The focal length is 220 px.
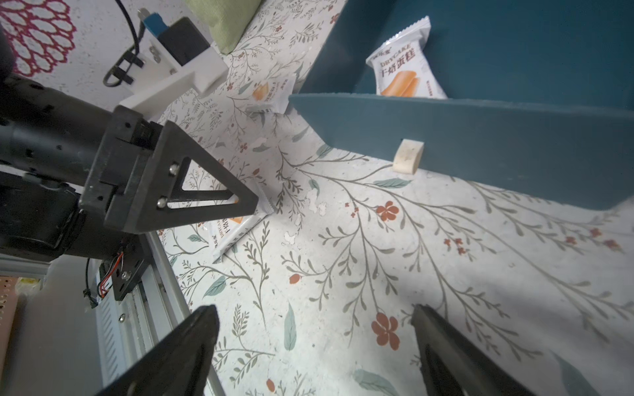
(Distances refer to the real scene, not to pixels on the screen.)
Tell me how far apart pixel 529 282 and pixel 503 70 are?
137mm

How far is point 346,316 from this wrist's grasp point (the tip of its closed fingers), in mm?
71

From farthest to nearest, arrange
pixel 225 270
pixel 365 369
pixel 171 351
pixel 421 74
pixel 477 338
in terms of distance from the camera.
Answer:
pixel 225 270, pixel 421 74, pixel 365 369, pixel 477 338, pixel 171 351

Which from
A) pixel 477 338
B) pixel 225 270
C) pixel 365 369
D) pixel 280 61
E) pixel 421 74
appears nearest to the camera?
pixel 477 338

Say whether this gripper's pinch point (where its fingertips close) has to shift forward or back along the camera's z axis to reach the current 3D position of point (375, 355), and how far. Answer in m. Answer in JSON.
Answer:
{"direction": "forward", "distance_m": 0.044}

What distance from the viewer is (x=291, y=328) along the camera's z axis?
0.173 meters

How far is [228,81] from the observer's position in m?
0.413

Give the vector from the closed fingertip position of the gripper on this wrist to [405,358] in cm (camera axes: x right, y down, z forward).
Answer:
(5.3, 4.0, 3.6)

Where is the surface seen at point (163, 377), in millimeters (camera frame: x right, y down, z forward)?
(-45, 51, 66)

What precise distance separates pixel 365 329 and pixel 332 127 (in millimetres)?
140

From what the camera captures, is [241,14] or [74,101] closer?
[74,101]

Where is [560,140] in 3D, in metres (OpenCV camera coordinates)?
(0.098, -0.020, 0.088)

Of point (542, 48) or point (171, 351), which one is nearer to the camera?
point (171, 351)

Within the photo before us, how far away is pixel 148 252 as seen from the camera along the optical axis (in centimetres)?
31.4

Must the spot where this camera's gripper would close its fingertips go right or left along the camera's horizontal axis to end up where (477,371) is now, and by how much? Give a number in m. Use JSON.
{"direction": "right", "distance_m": 0.045}

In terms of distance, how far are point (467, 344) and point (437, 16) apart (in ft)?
0.823

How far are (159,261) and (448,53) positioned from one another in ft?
1.299

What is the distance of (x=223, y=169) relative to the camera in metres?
0.159

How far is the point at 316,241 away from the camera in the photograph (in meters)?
0.191

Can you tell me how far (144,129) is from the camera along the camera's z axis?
14.4 centimetres

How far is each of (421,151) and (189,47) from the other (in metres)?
0.183

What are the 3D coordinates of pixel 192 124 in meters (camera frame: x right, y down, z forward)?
(-0.233, -0.124, 0.424)

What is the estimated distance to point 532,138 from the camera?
9.4cm

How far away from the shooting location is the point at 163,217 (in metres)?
0.137

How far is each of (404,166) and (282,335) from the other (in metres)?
0.149

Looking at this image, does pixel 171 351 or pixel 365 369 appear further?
pixel 365 369

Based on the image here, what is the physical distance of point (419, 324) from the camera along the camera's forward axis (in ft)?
0.310
